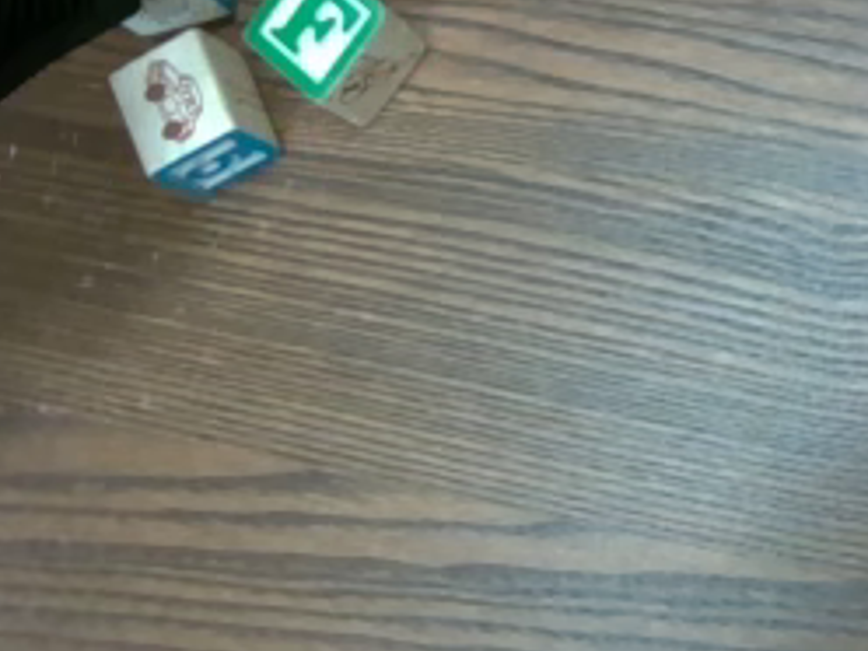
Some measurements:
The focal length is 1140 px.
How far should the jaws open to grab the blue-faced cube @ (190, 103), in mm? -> 36 mm
